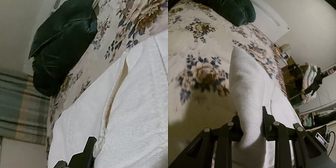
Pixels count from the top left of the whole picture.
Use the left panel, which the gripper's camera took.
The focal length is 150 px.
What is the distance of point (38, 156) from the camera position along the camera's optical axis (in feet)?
5.817

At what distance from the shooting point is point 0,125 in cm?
179.5

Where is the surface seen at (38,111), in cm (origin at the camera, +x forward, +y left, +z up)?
(213.3, 67.0, -37.7)

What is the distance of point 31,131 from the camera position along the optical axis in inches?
76.30

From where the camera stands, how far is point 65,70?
1.510 meters

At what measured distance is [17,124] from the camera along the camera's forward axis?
1913mm

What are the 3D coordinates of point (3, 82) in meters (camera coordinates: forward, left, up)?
(2.134, 1.239, 0.054)

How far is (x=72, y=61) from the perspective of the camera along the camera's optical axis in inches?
55.07

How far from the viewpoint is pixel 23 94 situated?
2.195 meters

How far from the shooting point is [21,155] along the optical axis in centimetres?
172.8

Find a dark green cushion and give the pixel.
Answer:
(62, 43)
